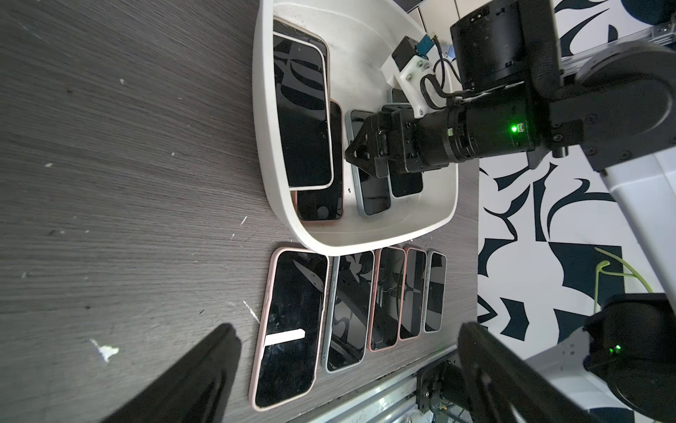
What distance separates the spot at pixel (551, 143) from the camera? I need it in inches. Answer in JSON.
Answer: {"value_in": 7.5}
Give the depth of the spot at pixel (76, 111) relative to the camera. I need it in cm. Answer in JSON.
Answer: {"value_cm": 16.4}
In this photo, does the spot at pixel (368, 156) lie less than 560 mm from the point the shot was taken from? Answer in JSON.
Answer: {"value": true}
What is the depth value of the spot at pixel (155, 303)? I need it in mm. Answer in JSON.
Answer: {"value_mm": 190}
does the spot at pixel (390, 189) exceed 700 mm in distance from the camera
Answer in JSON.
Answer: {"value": false}
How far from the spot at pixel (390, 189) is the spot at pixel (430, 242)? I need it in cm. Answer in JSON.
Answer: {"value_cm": 18.5}
